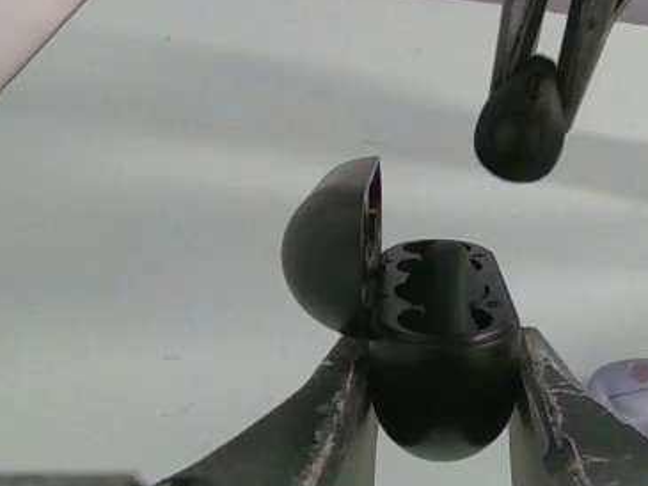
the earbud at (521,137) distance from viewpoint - 13.1 centimetres
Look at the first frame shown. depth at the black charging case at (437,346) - 11.0 centimetres
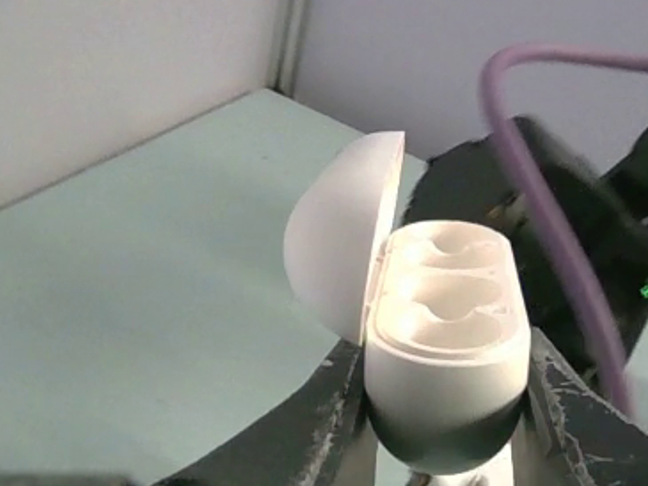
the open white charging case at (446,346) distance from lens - 10.2 centimetres
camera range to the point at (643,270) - 29.2 centimetres
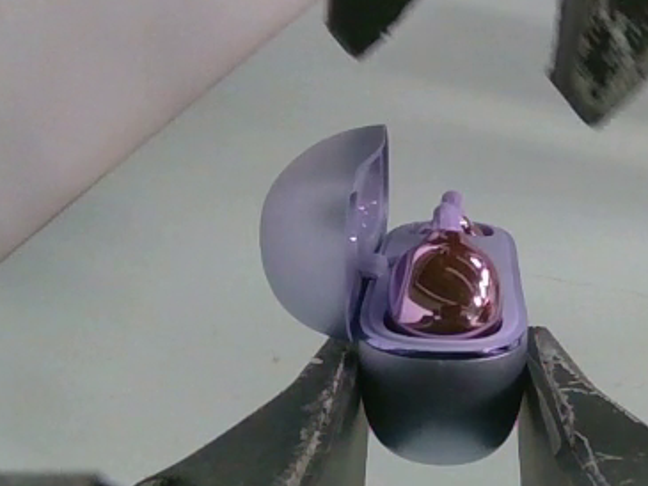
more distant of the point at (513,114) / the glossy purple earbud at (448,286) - The point at (513,114)
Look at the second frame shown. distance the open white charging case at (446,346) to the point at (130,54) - 72.3 centimetres
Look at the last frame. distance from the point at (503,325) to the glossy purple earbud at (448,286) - 1.0 centimetres
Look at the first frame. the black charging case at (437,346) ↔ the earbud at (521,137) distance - 4.4 centimetres
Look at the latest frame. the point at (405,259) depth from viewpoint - 12.1 centimetres
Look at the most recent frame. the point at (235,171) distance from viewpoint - 64.1 centimetres
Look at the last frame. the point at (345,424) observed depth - 9.9 centimetres
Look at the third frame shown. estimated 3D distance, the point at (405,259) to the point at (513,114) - 53.1 centimetres
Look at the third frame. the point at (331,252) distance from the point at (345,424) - 3.0 centimetres
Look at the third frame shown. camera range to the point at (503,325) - 11.5 centimetres
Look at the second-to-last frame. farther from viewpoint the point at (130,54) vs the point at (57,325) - The point at (130,54)
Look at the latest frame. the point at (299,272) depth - 12.0 centimetres
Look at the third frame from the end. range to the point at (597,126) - 62.9 centimetres
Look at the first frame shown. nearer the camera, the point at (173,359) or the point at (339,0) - The point at (173,359)
